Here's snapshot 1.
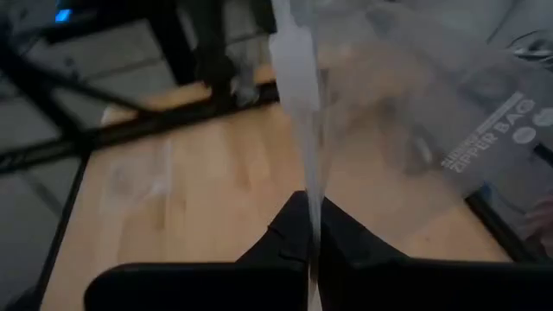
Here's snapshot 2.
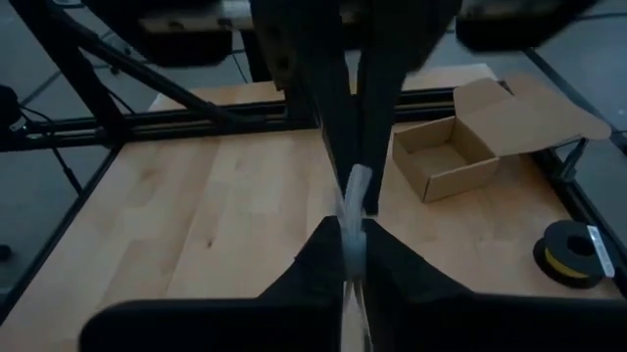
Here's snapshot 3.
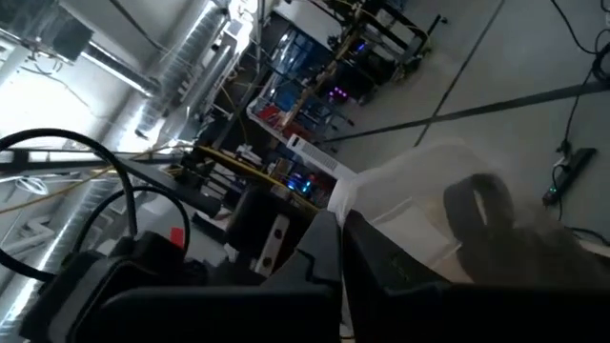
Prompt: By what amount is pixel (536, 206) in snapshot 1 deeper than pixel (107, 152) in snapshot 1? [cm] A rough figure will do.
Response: 29 centimetres

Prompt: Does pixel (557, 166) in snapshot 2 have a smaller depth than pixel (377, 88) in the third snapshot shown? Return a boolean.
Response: true

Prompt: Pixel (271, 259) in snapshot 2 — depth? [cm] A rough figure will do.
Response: 41 centimetres

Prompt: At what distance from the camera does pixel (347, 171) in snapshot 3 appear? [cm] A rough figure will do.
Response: 319 centimetres

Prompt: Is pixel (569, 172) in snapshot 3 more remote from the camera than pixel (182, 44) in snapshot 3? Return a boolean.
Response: false

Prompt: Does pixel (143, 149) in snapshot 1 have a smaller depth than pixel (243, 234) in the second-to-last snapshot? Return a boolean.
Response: false

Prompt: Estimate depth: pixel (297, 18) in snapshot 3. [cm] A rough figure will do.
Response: 503 centimetres

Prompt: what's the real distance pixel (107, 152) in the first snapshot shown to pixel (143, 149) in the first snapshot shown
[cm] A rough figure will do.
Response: 10 centimetres

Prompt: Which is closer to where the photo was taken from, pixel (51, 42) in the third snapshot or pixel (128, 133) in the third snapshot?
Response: pixel (51, 42) in the third snapshot

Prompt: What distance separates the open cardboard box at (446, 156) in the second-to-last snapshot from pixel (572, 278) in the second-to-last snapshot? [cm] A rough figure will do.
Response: 22 centimetres

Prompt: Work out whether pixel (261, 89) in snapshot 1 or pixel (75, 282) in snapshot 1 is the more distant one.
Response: pixel (261, 89) in snapshot 1

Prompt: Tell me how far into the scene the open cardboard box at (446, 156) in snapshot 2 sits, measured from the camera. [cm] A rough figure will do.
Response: 50 centimetres

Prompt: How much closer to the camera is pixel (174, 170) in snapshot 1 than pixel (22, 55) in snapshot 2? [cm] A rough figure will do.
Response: 214 centimetres

